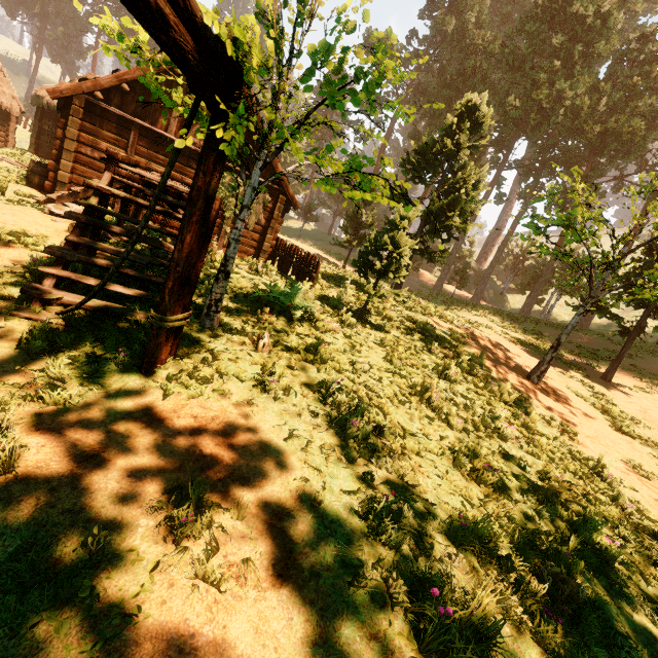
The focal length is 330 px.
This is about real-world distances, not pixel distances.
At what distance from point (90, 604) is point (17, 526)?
74cm

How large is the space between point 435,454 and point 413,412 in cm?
107

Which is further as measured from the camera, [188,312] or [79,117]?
[79,117]

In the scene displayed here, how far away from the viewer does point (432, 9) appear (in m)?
36.8

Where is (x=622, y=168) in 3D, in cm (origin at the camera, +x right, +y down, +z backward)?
(2762, -1514, -3095)

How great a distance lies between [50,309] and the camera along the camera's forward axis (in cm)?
436

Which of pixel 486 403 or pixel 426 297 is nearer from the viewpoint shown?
pixel 486 403

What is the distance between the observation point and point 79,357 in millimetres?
3814

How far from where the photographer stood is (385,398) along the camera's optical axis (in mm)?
5625

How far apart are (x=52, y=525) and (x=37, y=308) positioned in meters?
3.30

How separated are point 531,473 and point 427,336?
561 centimetres

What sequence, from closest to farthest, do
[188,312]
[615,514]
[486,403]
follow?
1. [188,312]
2. [615,514]
3. [486,403]

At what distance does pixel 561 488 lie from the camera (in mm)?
5438

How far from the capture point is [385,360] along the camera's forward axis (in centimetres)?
746

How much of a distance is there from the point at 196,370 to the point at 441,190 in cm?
1320

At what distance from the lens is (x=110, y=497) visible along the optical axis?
2.42 m

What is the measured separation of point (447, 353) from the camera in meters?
10.2

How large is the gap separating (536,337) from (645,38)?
2602cm

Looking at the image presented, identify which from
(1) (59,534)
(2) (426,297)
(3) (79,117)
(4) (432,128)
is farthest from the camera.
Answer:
(4) (432,128)

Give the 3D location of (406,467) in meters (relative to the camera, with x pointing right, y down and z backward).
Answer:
(0.95, 1.69, -4.02)

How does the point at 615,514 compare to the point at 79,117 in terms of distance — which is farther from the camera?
the point at 79,117

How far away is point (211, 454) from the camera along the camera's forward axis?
3117 millimetres

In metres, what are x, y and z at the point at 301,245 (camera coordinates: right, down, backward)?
(-2.44, -7.51, -29.50)
